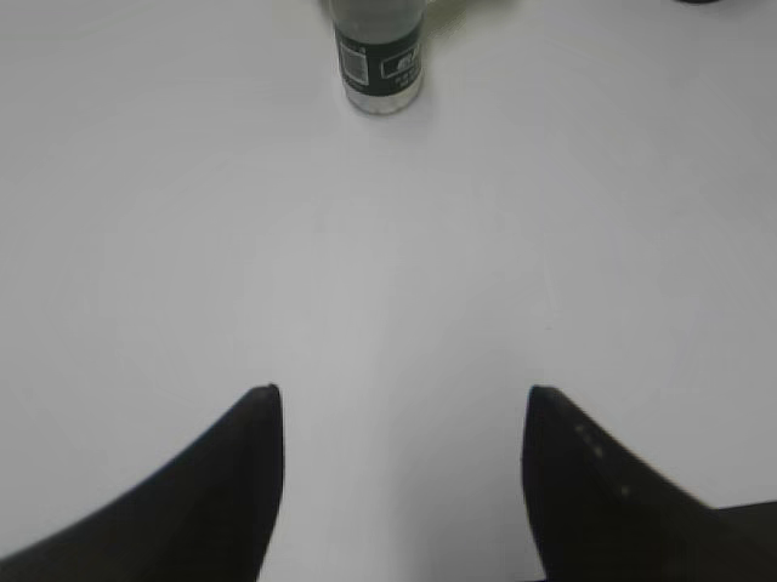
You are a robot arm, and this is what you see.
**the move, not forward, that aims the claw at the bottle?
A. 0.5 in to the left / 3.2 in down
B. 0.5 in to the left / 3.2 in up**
B.

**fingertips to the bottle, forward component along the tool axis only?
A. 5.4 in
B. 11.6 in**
B.

